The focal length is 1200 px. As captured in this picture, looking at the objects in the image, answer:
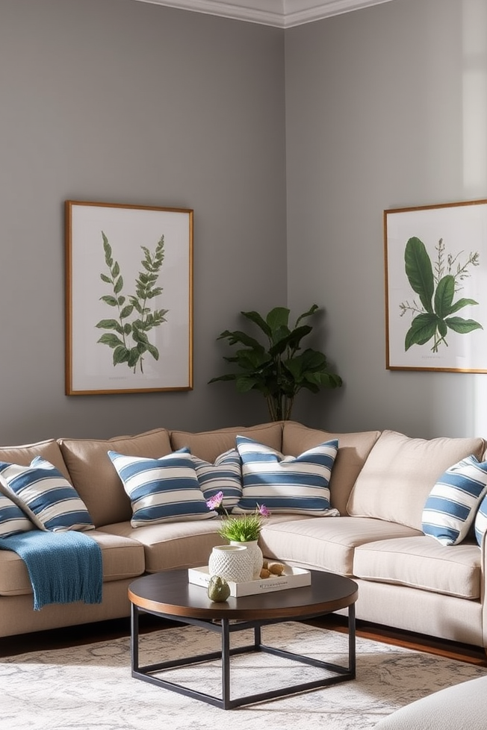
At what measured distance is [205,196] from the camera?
23.4ft

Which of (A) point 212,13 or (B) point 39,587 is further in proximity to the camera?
(A) point 212,13

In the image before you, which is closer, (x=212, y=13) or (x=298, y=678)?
(x=298, y=678)

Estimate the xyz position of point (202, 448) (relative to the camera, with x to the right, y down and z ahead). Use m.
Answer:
(-0.22, 0.46, 6.51)

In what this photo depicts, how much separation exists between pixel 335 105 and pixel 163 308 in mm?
1581

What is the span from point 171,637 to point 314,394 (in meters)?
2.33

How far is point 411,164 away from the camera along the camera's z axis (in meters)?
6.69

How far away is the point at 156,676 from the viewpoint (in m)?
4.82

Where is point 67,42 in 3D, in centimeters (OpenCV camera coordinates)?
(-94, -172, 653)

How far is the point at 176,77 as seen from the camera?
6968 millimetres

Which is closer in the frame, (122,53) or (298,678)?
(298,678)

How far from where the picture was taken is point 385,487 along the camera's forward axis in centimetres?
608

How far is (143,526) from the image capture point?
5892 mm

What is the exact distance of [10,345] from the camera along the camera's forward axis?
20.8 feet

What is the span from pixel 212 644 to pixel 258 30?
150 inches

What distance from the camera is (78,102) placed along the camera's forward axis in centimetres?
658

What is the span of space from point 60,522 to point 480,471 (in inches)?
77.3

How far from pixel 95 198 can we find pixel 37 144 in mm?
437

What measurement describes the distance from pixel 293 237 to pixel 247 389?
44.5 inches

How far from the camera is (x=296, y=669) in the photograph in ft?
16.1

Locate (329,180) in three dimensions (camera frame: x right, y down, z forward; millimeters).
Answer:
(515, -1100, 7211)
